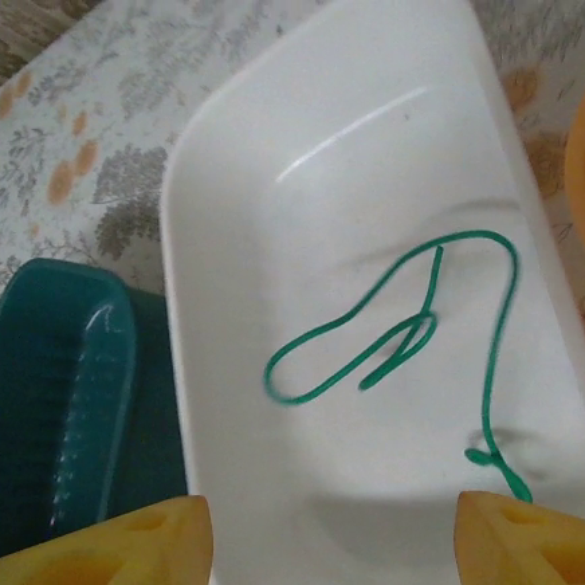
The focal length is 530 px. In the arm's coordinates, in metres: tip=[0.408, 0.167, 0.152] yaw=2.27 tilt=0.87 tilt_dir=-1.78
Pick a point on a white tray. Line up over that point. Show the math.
White tray: at (180, 215)
Spot straight below the gripper: (539, 470)
Offset right in the picture ≈ -0.142 m
Offset up in the picture ≈ 0.120 m
Picture right, in the arm's axes = (cos(yaw), sin(yaw)) = (cos(2.27), sin(2.27)) = (-0.644, 0.765)
Picture up, in the arm's axes = (-sin(yaw), cos(yaw)) = (-0.765, -0.644)
Move = offset right · picture right + offset up · picture up = -0.142 · (-0.644, 0.765) + 0.120 · (-0.765, -0.644) = (0.000, -0.186) m
Target = tip + move = (0.408, 0.167) + (0.000, -0.186) = (0.408, -0.019) m
Length of the move = √(0.000² + (-0.186)²) = 0.186 m
Already lined up (within 0.02 m)? 0.186 ≥ 0.02, so no
